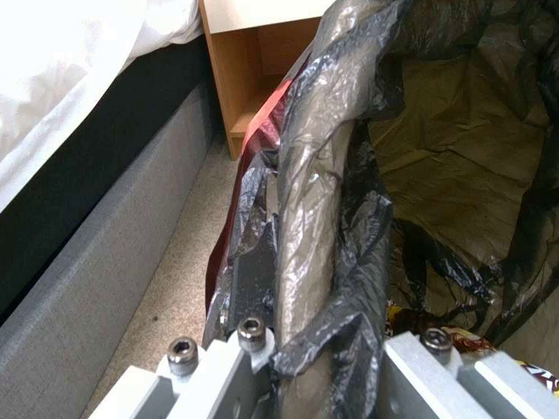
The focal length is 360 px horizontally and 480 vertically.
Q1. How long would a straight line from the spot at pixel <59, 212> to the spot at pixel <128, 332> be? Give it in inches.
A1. 7.9

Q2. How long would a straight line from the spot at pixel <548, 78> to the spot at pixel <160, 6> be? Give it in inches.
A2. 23.6

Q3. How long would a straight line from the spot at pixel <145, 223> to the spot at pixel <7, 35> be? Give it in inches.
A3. 12.5

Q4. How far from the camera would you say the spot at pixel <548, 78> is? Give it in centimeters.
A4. 18.8

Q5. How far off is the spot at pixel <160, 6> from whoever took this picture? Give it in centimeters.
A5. 63.3

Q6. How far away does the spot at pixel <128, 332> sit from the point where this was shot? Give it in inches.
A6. 23.8

